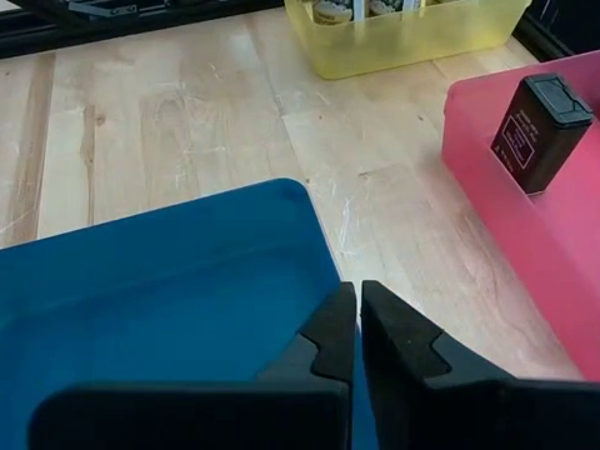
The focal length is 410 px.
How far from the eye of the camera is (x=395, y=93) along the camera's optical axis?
0.431 m

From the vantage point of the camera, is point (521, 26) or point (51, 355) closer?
point (51, 355)

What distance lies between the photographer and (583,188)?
343mm

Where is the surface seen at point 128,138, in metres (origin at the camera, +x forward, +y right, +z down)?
(0.414, -0.172, -0.087)

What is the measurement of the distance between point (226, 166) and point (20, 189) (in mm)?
190

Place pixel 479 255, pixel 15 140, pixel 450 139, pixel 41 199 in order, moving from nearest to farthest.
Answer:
pixel 479 255, pixel 450 139, pixel 41 199, pixel 15 140

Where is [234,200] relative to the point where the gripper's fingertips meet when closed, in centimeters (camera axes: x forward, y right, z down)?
(17.6, -6.1, -3.6)

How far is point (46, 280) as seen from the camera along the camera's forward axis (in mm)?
294

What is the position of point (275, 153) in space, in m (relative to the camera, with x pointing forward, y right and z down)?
(0.391, -0.023, -0.069)

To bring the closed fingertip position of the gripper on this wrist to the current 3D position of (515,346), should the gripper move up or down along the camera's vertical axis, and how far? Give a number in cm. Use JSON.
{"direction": "down", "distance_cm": 6.6}

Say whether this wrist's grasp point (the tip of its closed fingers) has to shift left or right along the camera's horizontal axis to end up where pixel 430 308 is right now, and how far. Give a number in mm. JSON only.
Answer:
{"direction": "right", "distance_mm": 81}

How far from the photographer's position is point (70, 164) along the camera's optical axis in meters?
0.398

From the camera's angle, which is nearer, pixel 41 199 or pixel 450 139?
pixel 450 139

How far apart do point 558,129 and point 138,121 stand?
38.2cm

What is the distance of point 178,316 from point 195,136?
18.9 cm

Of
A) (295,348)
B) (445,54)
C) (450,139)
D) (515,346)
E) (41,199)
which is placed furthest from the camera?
(445,54)

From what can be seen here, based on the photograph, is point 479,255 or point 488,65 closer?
point 479,255

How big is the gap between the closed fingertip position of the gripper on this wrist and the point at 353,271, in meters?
0.208

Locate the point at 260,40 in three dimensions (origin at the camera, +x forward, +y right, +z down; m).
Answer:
(0.500, -0.048, -0.226)

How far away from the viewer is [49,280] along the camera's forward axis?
0.295 metres

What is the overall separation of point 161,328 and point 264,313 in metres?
0.075

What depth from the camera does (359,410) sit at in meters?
0.254

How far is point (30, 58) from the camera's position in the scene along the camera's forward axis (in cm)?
50.2

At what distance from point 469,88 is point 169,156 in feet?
0.914

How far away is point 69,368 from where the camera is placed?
287mm

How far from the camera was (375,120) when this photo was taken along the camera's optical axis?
16.09 inches

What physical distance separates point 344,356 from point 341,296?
0.028 metres
